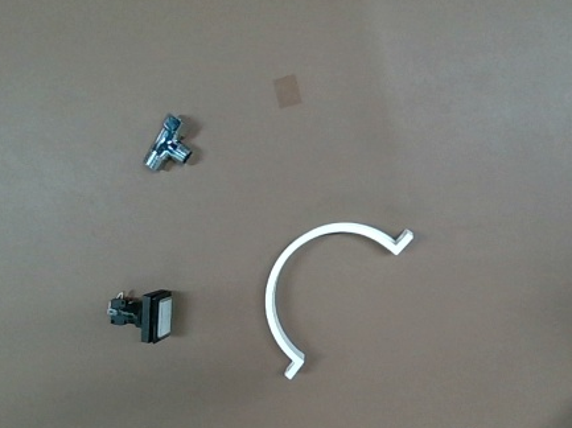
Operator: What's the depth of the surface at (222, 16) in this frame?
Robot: 53.5 cm
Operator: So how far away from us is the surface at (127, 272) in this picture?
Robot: 55.9 cm
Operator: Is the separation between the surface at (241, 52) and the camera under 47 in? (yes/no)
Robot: Yes
